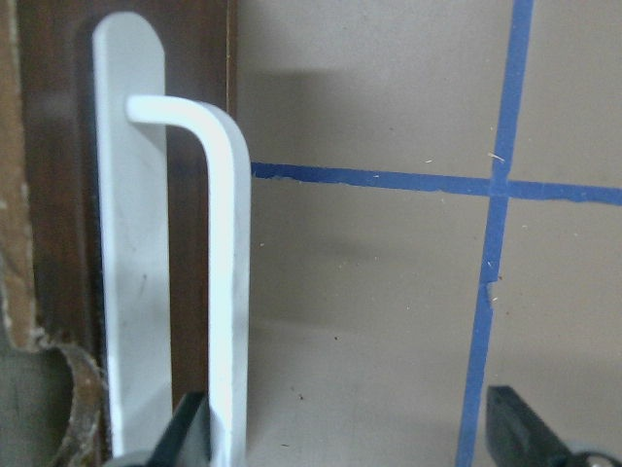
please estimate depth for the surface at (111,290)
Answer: It's about 14.5 centimeters away.
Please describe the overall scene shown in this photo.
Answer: A white bar handle is mounted on a dark brown panel at the left side of the view. Beside it is a plain greyish-beige surface marked with blue lines that cross one another. Dark gripper fingers are partly visible along the bottom edge.
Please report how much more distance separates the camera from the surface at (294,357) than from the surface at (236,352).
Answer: By about 16.7 centimeters.
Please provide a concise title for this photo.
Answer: White Handle Beside Blue-Lined Surface
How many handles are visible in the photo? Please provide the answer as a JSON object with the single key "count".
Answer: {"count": 1}
